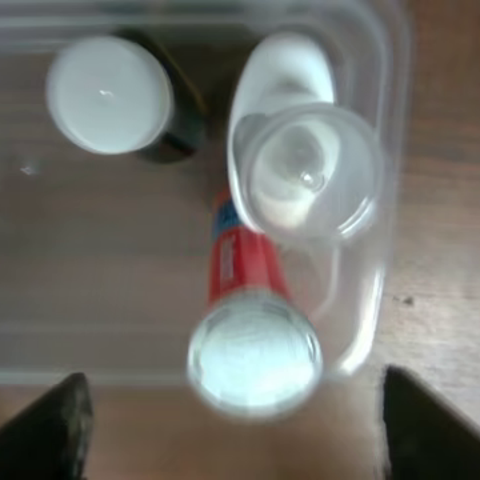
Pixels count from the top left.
- How far off is the white cap @ column 108, row 80 from whoever took this picture (inches)? Round it. Write numbers in words.
- four inches
